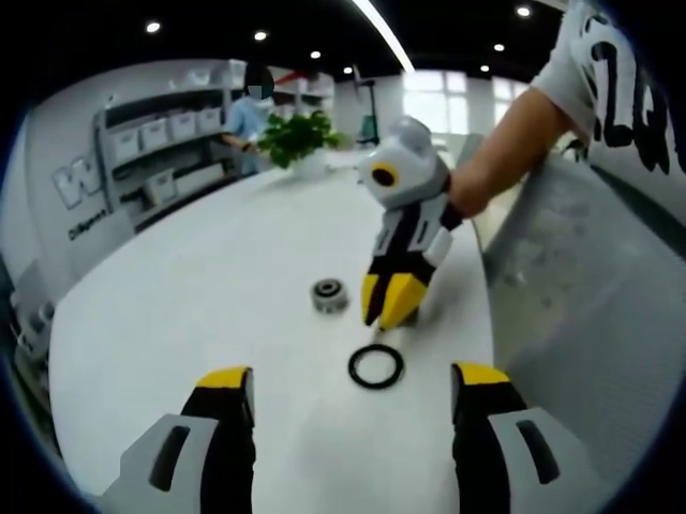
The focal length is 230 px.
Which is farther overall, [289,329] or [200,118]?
[200,118]

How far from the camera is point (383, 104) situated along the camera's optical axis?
3.916m

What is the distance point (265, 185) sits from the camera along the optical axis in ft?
3.041

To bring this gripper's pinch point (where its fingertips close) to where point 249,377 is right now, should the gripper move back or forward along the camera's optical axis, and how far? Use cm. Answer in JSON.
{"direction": "back", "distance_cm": 2.0}

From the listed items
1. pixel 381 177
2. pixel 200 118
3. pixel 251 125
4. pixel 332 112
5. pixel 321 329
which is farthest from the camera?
pixel 332 112

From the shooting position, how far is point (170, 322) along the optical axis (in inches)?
9.55

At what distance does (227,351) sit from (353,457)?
0.542 ft

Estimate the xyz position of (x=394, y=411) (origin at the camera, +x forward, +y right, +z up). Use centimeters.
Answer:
(14.7, 3.6, -11.5)

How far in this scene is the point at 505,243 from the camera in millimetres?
281

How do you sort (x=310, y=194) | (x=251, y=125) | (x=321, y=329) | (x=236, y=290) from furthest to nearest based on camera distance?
(x=251, y=125) → (x=310, y=194) → (x=236, y=290) → (x=321, y=329)

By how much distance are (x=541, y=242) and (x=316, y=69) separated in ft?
16.568

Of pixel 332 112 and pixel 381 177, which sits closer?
pixel 381 177

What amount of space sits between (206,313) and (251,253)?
0.515ft

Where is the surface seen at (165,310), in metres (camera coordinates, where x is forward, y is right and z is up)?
(0.266, -0.286, -0.073)

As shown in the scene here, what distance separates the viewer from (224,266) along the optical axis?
0.359m

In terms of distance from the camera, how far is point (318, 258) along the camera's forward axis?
0.348m

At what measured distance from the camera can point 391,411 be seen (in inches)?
5.81

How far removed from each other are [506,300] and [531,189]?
163 millimetres

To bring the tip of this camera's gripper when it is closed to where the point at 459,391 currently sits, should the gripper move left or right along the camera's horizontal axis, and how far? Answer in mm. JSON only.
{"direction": "right", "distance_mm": 46}

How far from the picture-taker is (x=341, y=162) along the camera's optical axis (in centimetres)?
123.2

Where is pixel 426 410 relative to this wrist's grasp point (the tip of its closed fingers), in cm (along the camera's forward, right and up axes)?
(2.8, 5.7, -5.6)

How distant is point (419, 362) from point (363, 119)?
2.169 metres

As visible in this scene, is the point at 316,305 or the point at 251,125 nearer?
the point at 316,305

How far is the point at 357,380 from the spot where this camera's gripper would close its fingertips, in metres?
0.070

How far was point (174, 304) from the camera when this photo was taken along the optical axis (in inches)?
10.85

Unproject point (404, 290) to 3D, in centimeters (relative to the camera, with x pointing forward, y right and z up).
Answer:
(18.0, 4.5, -2.2)

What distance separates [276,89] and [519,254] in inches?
139.36
